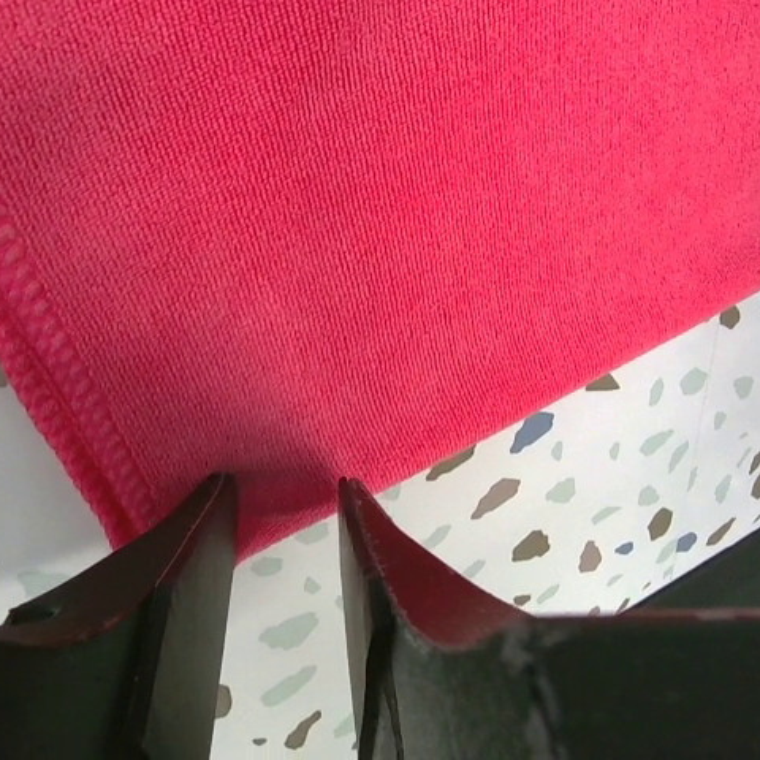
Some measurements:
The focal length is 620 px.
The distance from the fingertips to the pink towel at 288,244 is 57 mm.
